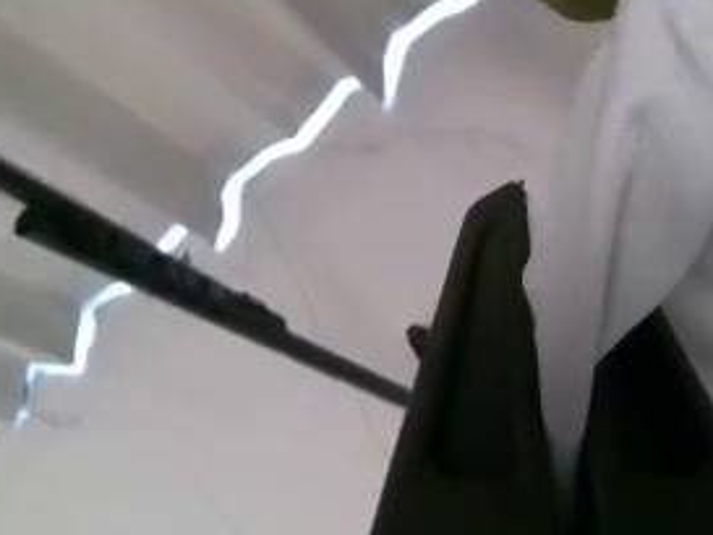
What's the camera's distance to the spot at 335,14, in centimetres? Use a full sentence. The distance from the camera to the spot at 335,14 is 144 centimeters.
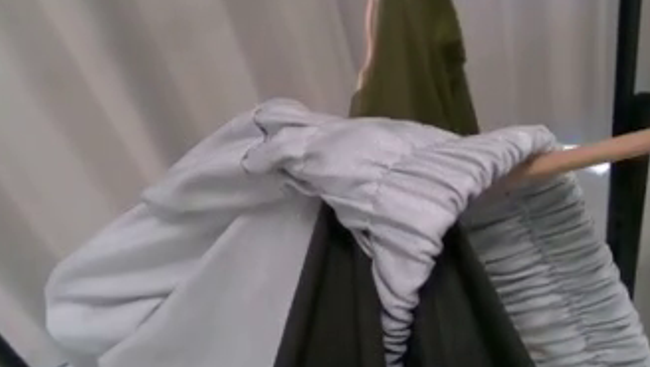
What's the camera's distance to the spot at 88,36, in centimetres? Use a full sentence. The distance from the camera to the spot at 88,36 is 115 centimeters.
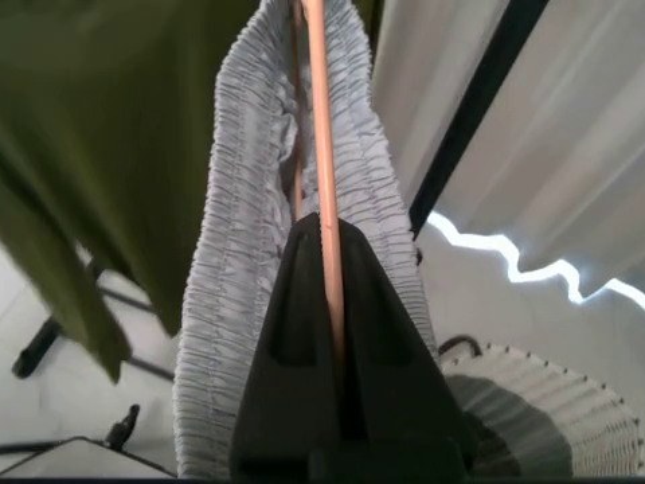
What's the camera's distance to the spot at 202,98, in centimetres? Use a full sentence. The distance from the camera to the spot at 202,98 is 41 centimeters.
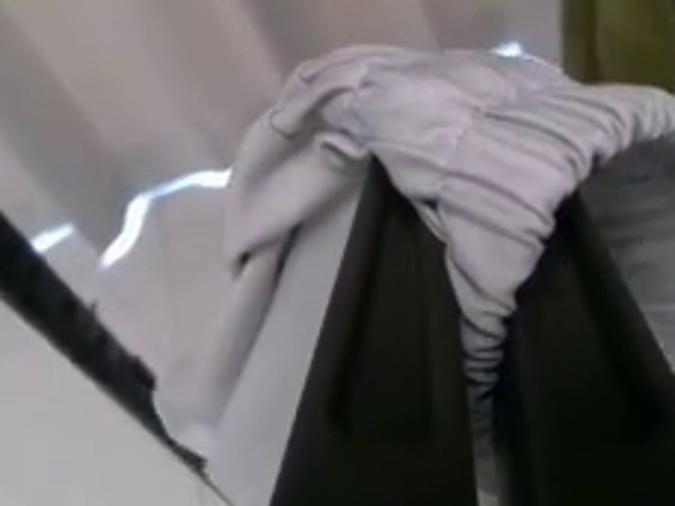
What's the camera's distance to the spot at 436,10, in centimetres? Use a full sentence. The distance from the camera to the spot at 436,10 is 150 centimeters.
